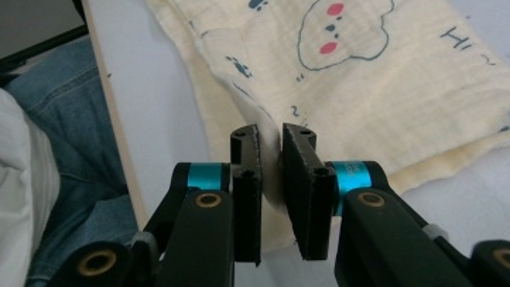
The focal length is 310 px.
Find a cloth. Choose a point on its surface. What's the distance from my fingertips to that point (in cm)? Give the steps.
Where the fingertips would meet: at (262, 157), depth ~ 11.2 cm
Cloth: at (336, 51), depth ~ 17.1 cm
Forward = object depth - fingertip depth = 17.1 - 11.2 = 5.9 cm
Right of the fingertips ~ 4.6 cm
Down from the fingertips ~ -5.6 cm
Distance = sqrt(forward**2 + right**2 + down**2) = sqrt(5.9**2 + 4.6**2 + (-5.6)**2) = 9.3 cm
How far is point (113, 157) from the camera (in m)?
0.32
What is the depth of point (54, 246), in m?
0.23
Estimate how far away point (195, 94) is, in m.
0.18
